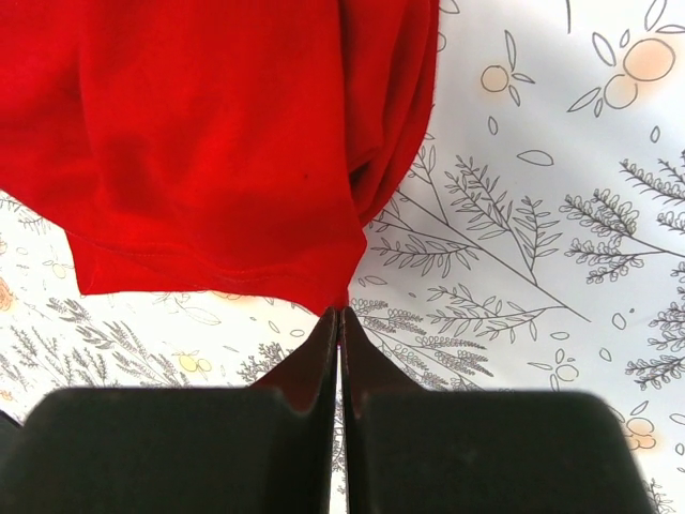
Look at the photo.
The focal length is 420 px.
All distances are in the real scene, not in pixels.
**Question:** Let me check the distance from the spot at pixel [124, 224] to the spot at pixel [559, 299].
**Answer:** ~174 mm

**Question:** What's the as-the-crow-flies distance from the spot at pixel [141, 252] to the spot at pixel [589, 163]?
**Answer:** ~174 mm

**Question:** From where the camera stands, is the spot at pixel [584, 386] or the spot at pixel [618, 117] closer?
**Answer:** the spot at pixel [618, 117]

**Question:** I need to know which of the spot at pixel [141, 252] and the spot at pixel [589, 163] is farther from the camera.
**Answer:** the spot at pixel [141, 252]

**Question:** Is the camera more than 100 mm away from the spot at pixel [222, 317]?
**Answer:** yes

**Question:** Camera distance of the spot at pixel [124, 224]?
**Answer:** ~172 mm

**Question:** does the spot at pixel [559, 299] exceed 200 mm in distance from the camera
**Answer:** no

**Question:** Estimate the true distance between the spot at pixel [584, 386] and the spot at pixel [222, 317].
**Answer:** ~166 mm

